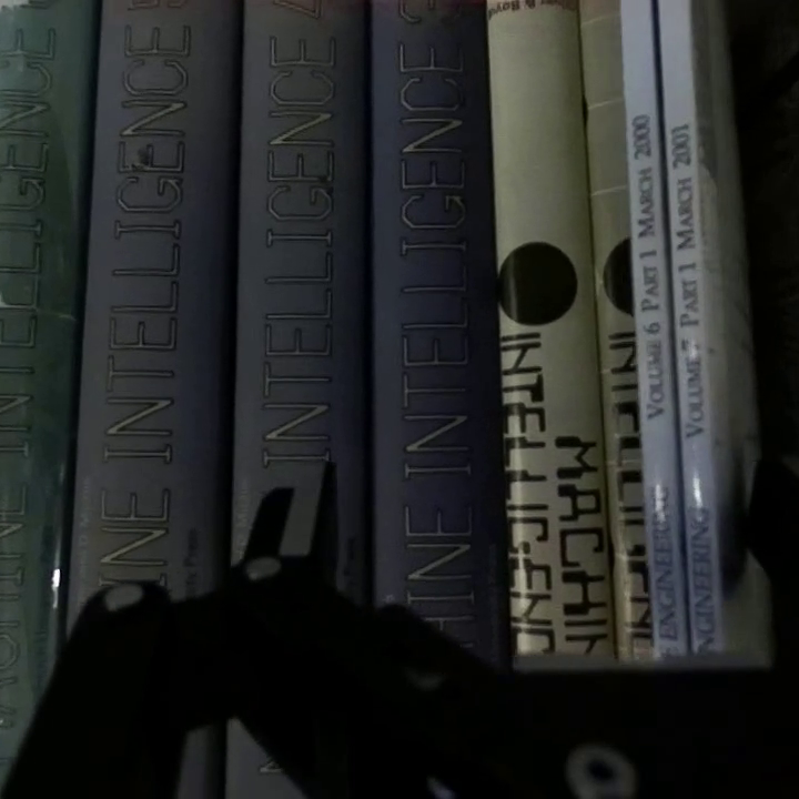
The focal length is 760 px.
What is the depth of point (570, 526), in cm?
20.7
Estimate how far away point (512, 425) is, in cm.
21.3
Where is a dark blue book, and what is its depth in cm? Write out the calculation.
Position in the image: (440, 492)
Edges: (373, 336), (498, 332)
Span in pixels = √((498 - 373)² + (336 - 332)²) = 125 px
Actual span ≈ 3.5 cm
Distance from the camera = focal length × actual span / span in pixels = 760 × 3.5 / 125 = 21.3 cm
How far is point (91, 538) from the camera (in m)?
0.209
